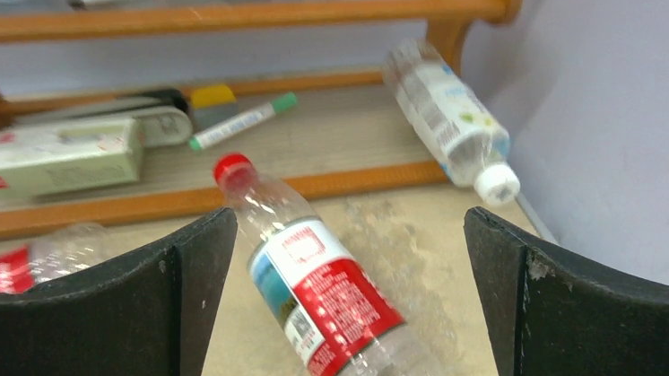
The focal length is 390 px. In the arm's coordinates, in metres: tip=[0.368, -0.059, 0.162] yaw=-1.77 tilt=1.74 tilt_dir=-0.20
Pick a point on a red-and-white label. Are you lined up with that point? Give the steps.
Red-and-white label: at (334, 312)
Going straight down, the gripper lands at: (350, 324)
Offset right in the image ~ -0.009 m
Offset up in the image ~ 0.006 m
Image right, in the arm's axes = (cos(yaw), sin(yaw)) = (cos(-1.77), sin(-1.77)) = (-0.198, -0.980)
Image up, in the arm's axes = (-sin(yaw), cos(yaw)) = (0.980, -0.198)
Move = offset right * image right + offset up * image up = -0.009 * (-0.198, -0.980) + 0.006 * (0.980, -0.198) = (0.008, 0.008) m
Goal = tip + move = (0.368, -0.059) + (0.008, 0.008) = (0.376, -0.051) m
Distance to move = sqrt(0.008**2 + 0.008**2) = 0.011 m
Lined up (within 0.02 m)? 0.011 < 0.02, so yes
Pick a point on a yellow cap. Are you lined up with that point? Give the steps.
Yellow cap: at (210, 96)
Going straight down, the gripper lands at: (350, 324)
Offset right in the image ~ -0.144 m
Offset up in the image ~ 0.249 m
Image right, in the arm's axes = (cos(yaw), sin(yaw)) = (cos(-1.77), sin(-1.77)) = (-0.198, -0.980)
Image up, in the arm's axes = (-sin(yaw), cos(yaw)) = (0.980, -0.198)
Move = offset right * image right + offset up * image up = -0.144 * (-0.198, -0.980) + 0.249 * (0.980, -0.198) = (0.273, 0.092) m
Goal = tip + move = (0.368, -0.059) + (0.273, 0.092) = (0.641, 0.033) m
Distance to move = sqrt(0.273**2 + 0.092**2) = 0.288 m
Lined up (within 0.02 m)? 0.288 >= 0.02, so no
